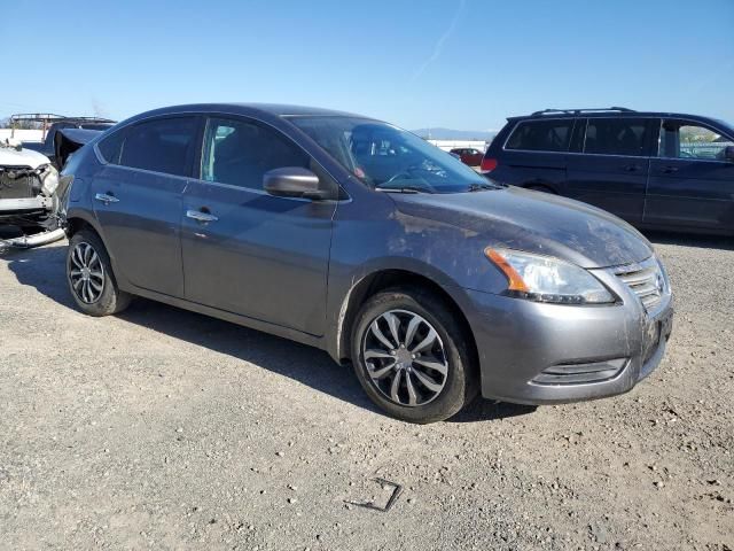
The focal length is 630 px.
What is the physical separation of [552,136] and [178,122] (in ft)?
20.7

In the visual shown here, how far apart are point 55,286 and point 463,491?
4.98m

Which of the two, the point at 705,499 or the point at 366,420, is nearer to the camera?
the point at 705,499

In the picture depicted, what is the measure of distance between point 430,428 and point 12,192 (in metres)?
6.50

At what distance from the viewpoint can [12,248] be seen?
729 centimetres

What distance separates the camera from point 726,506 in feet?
8.79

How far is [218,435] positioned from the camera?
128 inches

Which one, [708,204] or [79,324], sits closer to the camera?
[79,324]

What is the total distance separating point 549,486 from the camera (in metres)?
2.84

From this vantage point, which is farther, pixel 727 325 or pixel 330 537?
pixel 727 325

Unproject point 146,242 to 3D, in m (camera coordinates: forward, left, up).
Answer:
(4.54, 1.60, 0.24)

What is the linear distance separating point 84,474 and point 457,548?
172cm

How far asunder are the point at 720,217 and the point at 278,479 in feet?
24.6

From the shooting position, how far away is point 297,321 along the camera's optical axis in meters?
3.77

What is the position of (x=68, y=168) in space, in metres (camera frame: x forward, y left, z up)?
(5.42, 2.59, 0.93)

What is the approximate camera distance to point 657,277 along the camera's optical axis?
347 cm

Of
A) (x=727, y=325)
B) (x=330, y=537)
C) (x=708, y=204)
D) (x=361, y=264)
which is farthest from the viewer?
(x=708, y=204)

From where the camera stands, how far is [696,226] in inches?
328

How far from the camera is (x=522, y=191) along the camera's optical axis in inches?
173

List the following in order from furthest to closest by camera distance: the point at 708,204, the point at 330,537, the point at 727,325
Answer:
the point at 708,204 > the point at 727,325 > the point at 330,537

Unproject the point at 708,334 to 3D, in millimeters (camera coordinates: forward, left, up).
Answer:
(4805, -2622, -454)

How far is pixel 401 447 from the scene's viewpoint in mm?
3166

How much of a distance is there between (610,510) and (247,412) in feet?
6.31
